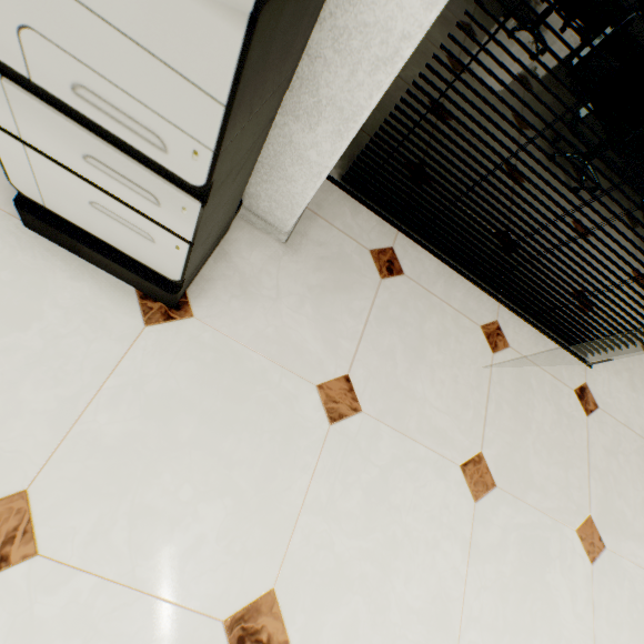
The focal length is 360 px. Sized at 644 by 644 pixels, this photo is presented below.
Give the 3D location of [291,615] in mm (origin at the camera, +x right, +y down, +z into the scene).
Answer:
(-96, 895, 1110)

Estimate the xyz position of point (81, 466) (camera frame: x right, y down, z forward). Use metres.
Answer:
(-0.67, 0.40, 0.99)

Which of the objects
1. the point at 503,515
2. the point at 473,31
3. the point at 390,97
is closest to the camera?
the point at 503,515

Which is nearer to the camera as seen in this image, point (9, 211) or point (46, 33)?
point (46, 33)

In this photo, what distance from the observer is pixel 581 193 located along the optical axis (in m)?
3.13

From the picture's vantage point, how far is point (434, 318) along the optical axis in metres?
1.81

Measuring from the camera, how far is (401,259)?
1.84 m

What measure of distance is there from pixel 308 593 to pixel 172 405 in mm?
733

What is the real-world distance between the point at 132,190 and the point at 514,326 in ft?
6.67

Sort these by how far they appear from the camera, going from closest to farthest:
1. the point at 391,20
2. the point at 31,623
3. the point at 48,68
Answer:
1. the point at 48,68
2. the point at 391,20
3. the point at 31,623

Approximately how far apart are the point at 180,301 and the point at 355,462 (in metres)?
0.88

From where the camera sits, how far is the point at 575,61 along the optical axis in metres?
4.02

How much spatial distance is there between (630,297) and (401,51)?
1.77 meters

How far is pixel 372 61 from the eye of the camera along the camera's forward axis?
86 centimetres

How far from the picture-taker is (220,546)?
1.08 m

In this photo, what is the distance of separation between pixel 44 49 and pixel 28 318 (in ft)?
2.51

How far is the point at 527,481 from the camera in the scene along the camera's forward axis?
1733 millimetres

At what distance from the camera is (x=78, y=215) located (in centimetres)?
98

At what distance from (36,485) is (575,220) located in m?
2.17

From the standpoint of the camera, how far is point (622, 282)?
175 cm

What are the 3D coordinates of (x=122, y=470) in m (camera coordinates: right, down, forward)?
(-0.58, 0.43, 1.03)

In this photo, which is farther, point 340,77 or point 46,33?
point 340,77

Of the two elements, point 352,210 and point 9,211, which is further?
point 352,210
